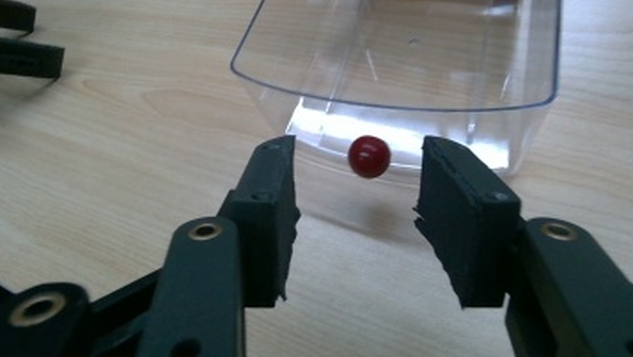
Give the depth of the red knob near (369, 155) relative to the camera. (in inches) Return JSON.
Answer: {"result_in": 6}
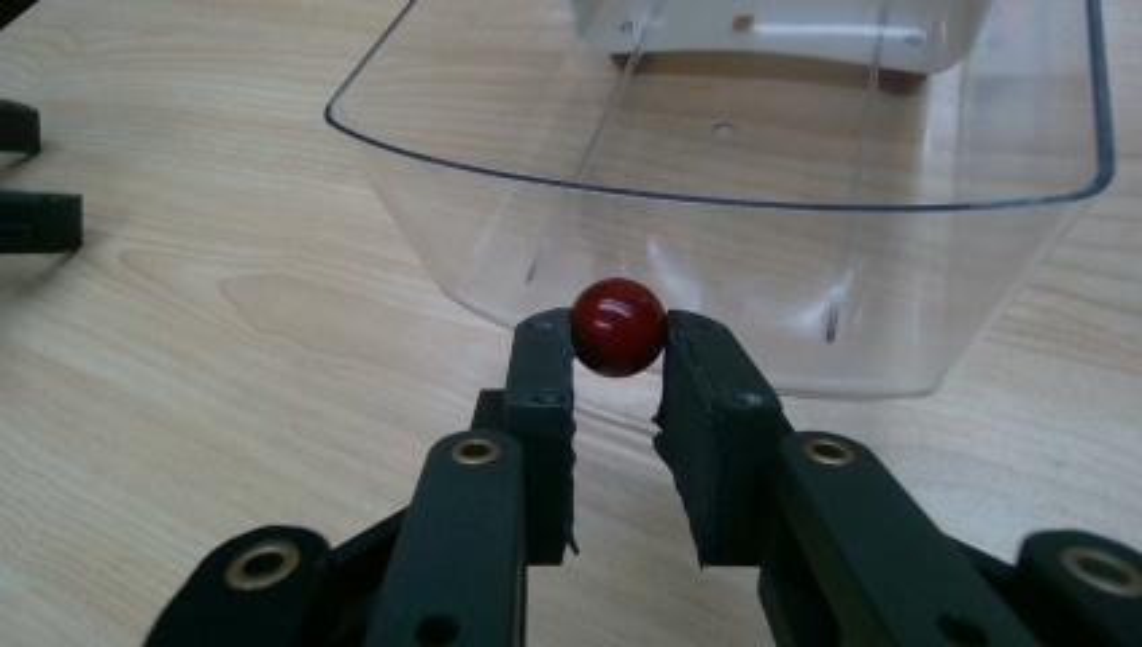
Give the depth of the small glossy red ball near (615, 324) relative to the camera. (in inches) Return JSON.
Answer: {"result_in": 4}
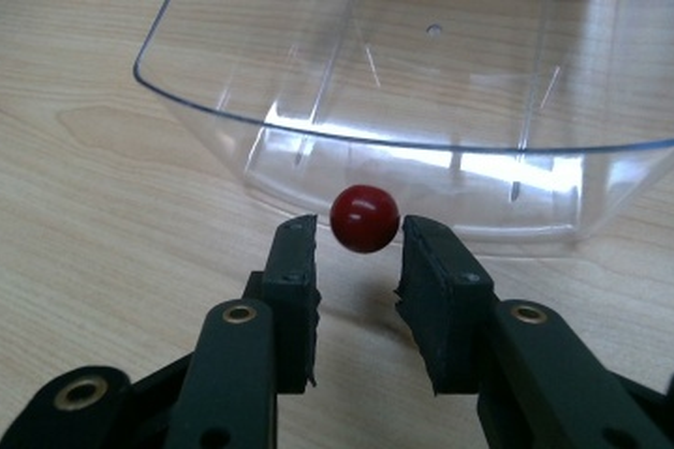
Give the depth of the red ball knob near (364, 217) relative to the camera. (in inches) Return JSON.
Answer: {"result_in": 3}
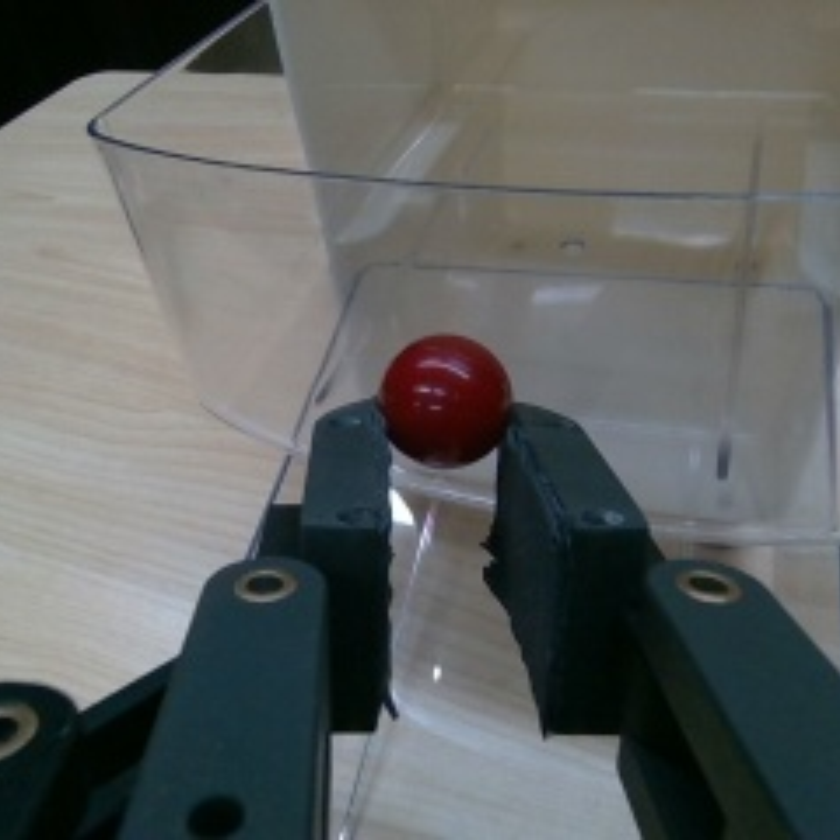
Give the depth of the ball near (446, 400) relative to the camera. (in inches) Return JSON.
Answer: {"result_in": 4}
